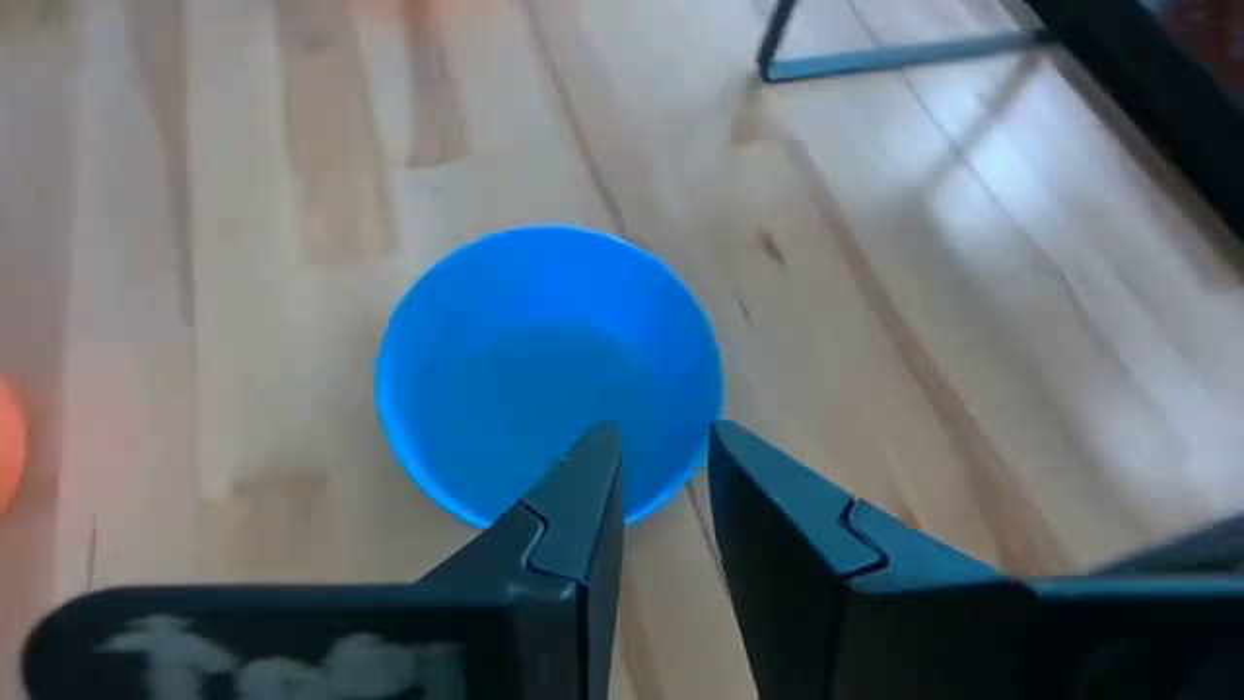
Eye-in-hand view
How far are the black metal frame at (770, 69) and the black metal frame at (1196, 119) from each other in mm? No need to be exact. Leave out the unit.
262
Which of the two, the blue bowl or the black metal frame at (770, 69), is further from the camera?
black metal frame
